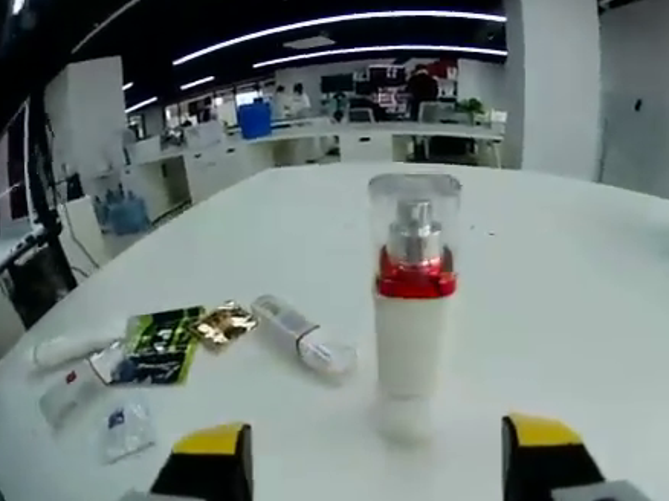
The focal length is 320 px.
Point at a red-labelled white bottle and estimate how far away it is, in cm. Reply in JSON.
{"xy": [414, 206], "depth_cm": 13.0}
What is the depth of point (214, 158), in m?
2.391
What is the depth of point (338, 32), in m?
4.397
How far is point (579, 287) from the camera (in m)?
0.348
